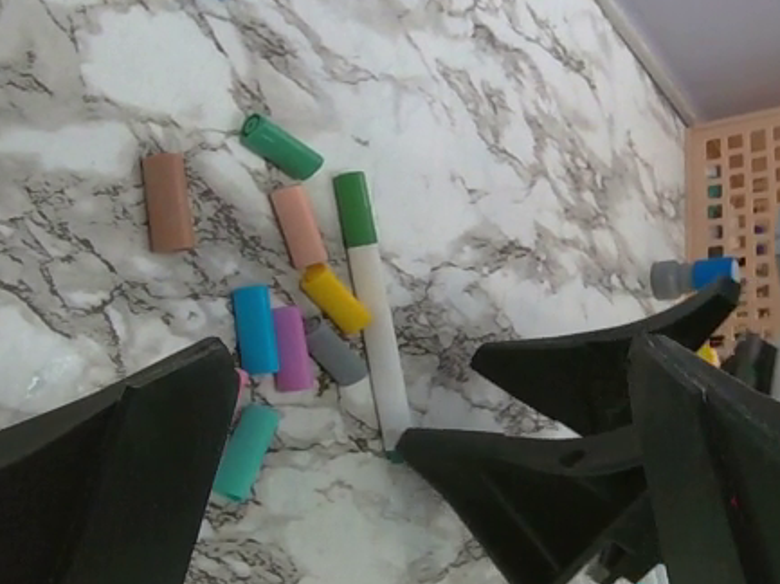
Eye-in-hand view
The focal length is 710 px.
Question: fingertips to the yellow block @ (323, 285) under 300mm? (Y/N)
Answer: Y.

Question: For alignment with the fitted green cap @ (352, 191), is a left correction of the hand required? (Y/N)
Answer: Y.

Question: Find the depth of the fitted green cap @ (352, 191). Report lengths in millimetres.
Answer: 286

